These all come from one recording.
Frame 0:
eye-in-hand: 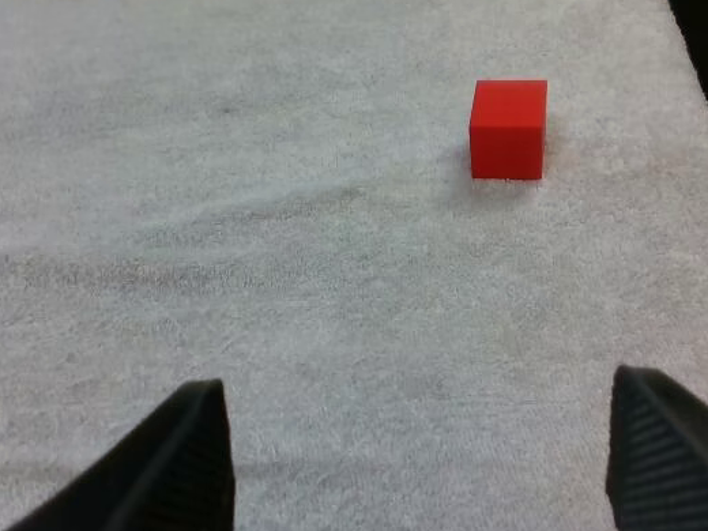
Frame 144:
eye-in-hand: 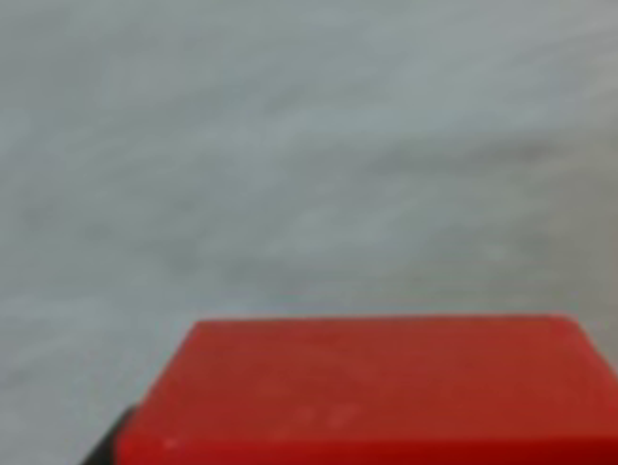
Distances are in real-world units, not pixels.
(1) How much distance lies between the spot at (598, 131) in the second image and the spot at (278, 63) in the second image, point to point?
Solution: roughly 0.111 m
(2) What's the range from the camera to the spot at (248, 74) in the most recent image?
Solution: roughly 0.397 m
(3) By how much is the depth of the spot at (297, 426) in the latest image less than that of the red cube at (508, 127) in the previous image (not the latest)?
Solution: 0.336 m
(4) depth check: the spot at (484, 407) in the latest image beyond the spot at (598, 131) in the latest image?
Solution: no
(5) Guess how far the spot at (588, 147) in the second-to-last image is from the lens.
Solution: roughly 0.461 m
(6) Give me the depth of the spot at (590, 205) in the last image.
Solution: roughly 0.383 m
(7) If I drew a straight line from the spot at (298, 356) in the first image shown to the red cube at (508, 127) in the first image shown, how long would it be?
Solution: roughly 0.160 m
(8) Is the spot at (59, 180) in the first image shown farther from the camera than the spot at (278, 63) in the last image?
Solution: yes
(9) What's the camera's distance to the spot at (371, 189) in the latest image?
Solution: roughly 0.388 m
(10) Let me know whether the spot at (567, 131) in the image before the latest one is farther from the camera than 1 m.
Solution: no
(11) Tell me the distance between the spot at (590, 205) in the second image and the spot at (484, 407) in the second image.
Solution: roughly 0.297 m
